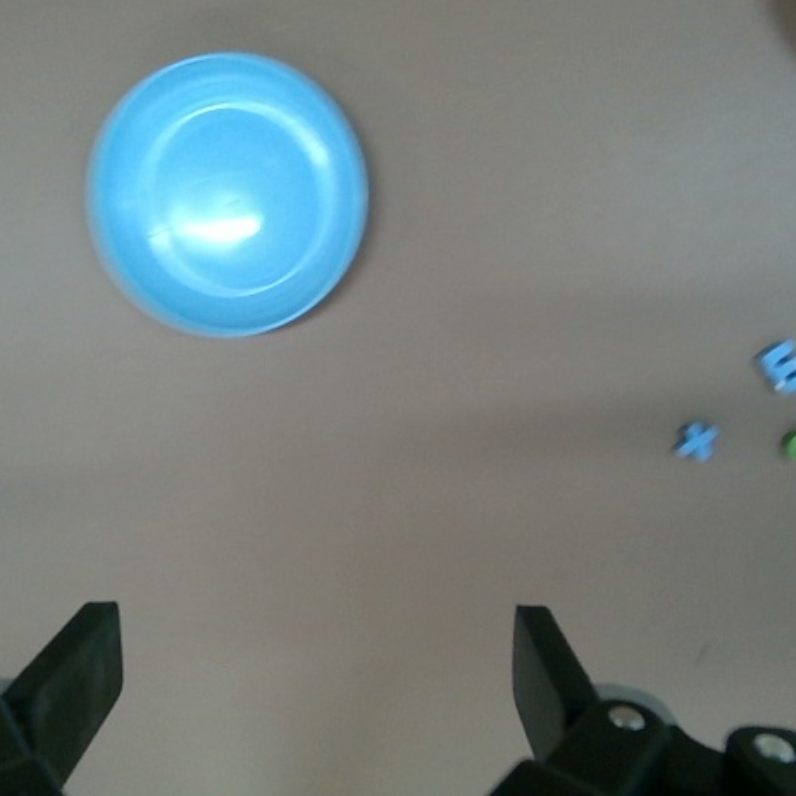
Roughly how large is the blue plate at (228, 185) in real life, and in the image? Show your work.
Real span ≈ 19.9 cm
Edges: (227, 54), (227, 335)
Span in pixels = 335 - 54 = 281 px
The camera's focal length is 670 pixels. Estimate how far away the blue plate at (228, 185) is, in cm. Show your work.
Distance from the camera = focal length * real span / span in pixels = 670 * 19.9 / 281 = 47.4 cm
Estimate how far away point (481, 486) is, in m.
0.54
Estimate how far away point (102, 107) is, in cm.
50.0
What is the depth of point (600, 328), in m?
0.51
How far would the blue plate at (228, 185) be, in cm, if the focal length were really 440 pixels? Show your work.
Distance from the camera = focal length * real span / span in pixels = 440 * 19.9 / 281 = 31.2 cm
